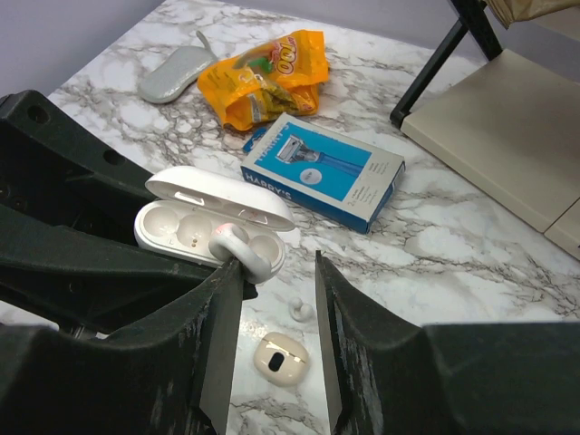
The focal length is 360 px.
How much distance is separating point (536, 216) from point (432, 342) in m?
0.472

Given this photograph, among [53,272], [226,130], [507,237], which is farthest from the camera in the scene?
[226,130]

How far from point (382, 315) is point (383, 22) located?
2.301ft

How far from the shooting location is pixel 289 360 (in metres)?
0.355

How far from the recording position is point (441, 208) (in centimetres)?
45.9

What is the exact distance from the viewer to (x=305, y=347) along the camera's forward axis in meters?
0.383

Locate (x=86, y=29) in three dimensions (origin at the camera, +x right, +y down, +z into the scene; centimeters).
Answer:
(-40.8, -37.7, 69.7)

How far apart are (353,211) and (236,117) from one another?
0.752ft

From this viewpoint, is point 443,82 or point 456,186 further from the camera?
point 443,82

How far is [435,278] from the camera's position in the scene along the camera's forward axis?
0.411 m

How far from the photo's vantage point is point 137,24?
760 mm

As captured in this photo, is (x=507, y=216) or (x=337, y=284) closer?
(x=337, y=284)

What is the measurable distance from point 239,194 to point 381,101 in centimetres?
48.6

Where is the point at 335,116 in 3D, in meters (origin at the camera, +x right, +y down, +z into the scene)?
(0.068, -0.162, 0.560)

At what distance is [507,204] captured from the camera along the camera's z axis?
17.33 inches

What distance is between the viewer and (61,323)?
168 mm

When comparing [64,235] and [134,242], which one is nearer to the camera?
[64,235]

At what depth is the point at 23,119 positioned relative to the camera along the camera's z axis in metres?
0.141

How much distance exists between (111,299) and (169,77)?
0.554 meters

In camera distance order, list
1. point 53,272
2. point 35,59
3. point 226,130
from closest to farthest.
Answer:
1. point 53,272
2. point 226,130
3. point 35,59

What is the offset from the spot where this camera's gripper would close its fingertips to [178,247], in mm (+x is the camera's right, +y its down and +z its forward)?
(-42, -8, 0)

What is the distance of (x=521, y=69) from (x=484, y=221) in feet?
0.923

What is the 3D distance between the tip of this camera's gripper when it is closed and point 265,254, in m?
0.016

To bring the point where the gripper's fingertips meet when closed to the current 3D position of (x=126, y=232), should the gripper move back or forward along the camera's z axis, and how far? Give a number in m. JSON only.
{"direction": "forward", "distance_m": 0.040}

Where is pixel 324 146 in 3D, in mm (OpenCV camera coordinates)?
(45, -101, 492)

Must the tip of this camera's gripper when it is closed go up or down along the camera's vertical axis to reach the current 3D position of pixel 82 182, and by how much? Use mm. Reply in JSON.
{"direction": "up", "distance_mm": 36}

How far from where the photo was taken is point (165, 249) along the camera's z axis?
0.148m
